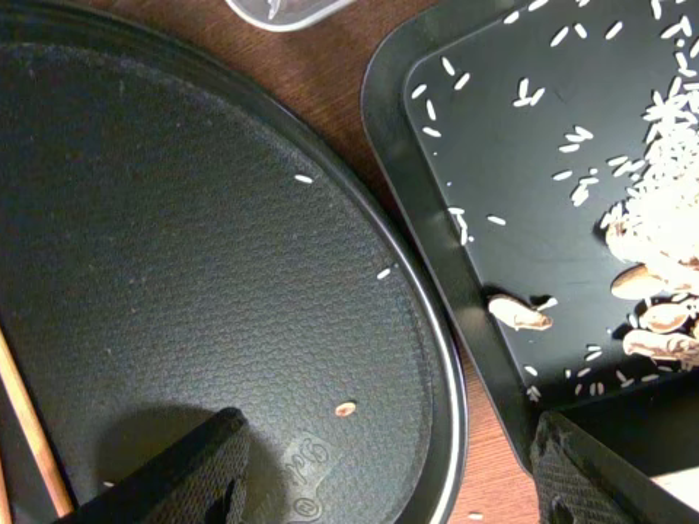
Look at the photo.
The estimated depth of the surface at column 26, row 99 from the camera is 8 inches.
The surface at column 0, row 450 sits 12 inches from the camera.
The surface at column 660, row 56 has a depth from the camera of 6 inches.
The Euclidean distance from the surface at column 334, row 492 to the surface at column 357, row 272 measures 5 inches.
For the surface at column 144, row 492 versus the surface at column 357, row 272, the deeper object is the surface at column 357, row 272.
